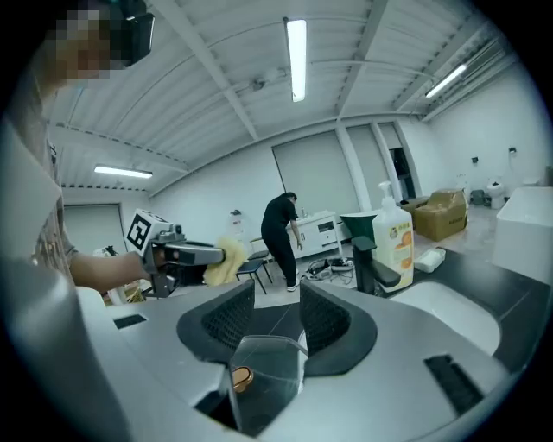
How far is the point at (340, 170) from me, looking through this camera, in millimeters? about 2748 mm
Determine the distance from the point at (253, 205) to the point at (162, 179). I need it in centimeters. about 307.0 cm
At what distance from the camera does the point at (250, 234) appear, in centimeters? about 296.4 cm
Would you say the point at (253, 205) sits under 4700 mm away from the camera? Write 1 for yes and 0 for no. 1
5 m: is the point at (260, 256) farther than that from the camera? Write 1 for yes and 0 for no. 0
